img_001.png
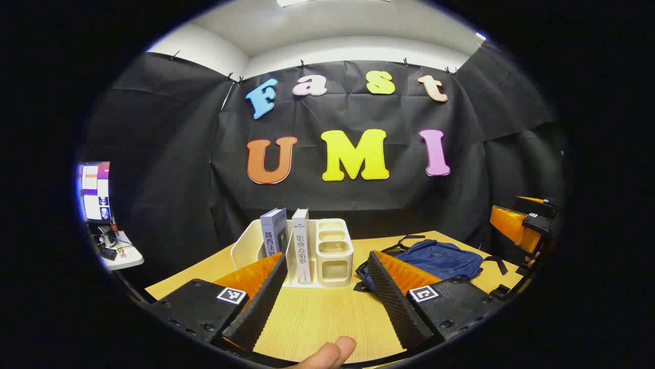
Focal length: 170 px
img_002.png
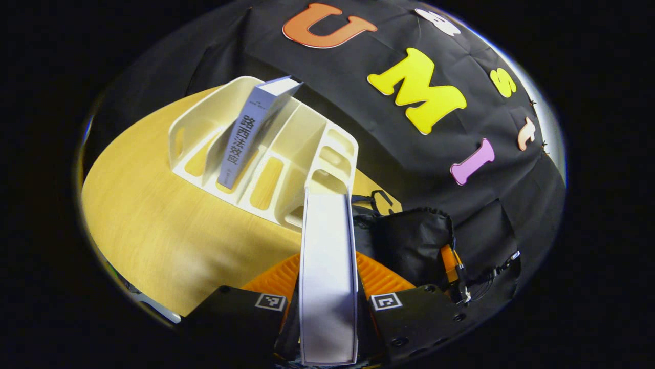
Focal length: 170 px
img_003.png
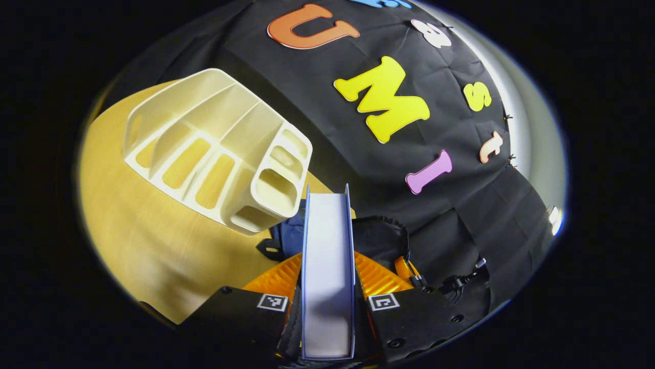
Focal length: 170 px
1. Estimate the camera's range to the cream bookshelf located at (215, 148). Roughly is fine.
36 centimetres
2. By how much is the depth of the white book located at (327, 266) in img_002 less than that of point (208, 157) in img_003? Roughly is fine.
23 centimetres
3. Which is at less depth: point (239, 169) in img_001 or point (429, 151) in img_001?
point (429, 151) in img_001
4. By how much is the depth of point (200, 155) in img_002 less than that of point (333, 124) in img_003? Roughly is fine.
29 centimetres
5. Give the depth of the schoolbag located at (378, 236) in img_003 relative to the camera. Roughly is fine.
40 centimetres
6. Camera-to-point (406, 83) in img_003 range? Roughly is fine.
46 centimetres
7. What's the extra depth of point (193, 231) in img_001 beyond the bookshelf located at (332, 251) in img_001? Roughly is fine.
26 centimetres
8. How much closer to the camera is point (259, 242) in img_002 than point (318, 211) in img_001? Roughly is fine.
51 centimetres
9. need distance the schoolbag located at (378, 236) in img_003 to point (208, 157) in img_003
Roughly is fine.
51 centimetres
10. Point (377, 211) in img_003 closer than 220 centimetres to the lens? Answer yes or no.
yes
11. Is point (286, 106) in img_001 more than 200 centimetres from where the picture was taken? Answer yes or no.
no
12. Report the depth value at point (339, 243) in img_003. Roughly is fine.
12 centimetres
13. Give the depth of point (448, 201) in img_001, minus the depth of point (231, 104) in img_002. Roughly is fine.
42 centimetres
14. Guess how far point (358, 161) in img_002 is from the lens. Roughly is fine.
72 centimetres
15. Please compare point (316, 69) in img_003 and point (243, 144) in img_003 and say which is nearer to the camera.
point (243, 144) in img_003
